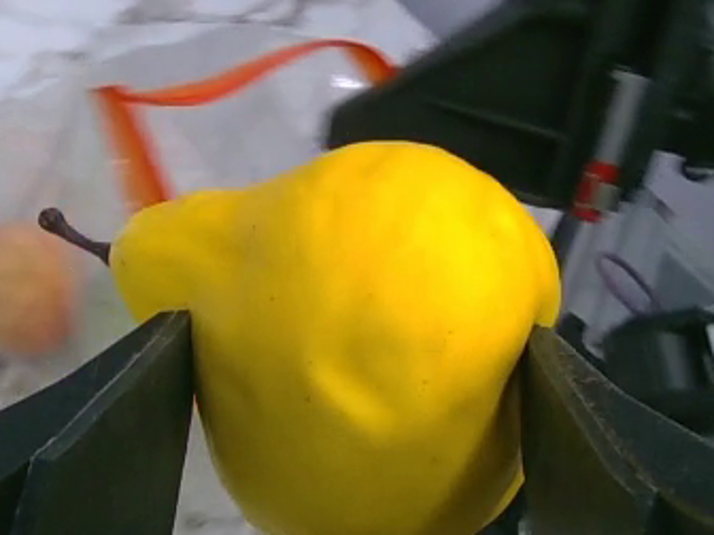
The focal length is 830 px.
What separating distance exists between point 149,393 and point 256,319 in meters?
0.02

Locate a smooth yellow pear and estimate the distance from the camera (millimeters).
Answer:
(338, 330), 123 millimeters

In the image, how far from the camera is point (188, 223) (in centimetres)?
14.6

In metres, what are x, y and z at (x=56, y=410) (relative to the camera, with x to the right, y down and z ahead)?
(-0.036, 0.017, 0.101)

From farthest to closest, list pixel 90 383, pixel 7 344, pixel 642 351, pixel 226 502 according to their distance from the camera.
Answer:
pixel 642 351
pixel 226 502
pixel 7 344
pixel 90 383

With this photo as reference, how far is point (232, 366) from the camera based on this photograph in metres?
0.13

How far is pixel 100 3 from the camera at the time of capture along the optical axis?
1.865 ft

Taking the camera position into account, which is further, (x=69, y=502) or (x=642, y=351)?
(x=642, y=351)

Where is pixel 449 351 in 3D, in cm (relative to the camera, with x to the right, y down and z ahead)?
(1.4, 1.2, 12.3)

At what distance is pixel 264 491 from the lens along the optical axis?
135 mm

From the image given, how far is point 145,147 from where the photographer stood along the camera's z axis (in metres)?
0.22

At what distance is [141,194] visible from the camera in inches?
8.72

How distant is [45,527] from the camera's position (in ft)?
0.27

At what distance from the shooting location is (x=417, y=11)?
0.78 meters

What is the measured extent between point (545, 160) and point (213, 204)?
0.15 m

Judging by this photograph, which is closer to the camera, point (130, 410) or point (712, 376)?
point (130, 410)

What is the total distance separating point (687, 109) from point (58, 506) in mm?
226
